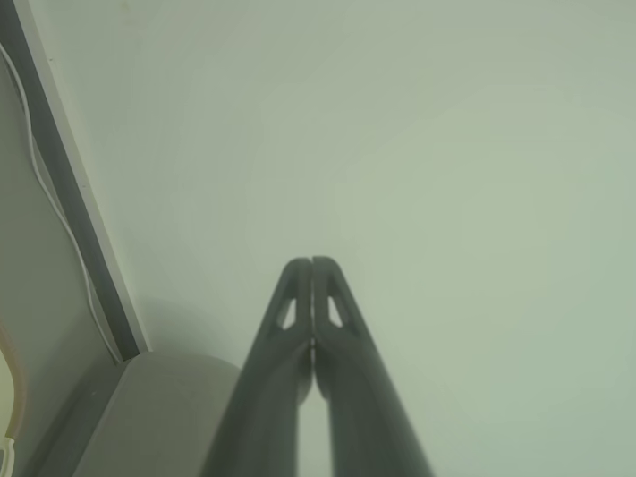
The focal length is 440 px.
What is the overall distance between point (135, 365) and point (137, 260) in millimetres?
199

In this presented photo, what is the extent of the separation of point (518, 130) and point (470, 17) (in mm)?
185

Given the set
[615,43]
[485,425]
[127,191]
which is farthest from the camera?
[485,425]

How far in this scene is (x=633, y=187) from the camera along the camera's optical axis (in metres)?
0.696

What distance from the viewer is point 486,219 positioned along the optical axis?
74.6 cm

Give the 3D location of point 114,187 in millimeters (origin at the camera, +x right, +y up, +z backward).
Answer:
(-357, 89, -764)

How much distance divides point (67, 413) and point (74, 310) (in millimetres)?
184

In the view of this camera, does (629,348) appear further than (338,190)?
Yes

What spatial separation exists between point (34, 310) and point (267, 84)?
52.4 centimetres

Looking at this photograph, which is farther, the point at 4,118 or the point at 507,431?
the point at 507,431

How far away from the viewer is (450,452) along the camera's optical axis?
104.1cm

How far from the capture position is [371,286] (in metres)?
0.831

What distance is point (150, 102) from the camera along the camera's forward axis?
68.7 cm

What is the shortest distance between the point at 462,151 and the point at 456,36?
17.3 centimetres

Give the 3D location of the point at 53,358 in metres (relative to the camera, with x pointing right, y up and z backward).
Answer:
(-0.458, -0.209, -0.745)

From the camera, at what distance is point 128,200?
77.7 centimetres

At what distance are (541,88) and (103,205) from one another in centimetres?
75.3

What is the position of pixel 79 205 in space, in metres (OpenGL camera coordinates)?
(-0.426, 0.059, -0.773)

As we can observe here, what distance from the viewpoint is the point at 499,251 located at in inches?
30.41

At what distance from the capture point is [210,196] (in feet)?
2.503

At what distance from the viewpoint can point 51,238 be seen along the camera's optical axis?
0.753 m

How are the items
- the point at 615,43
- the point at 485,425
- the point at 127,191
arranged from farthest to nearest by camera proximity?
1. the point at 485,425
2. the point at 127,191
3. the point at 615,43
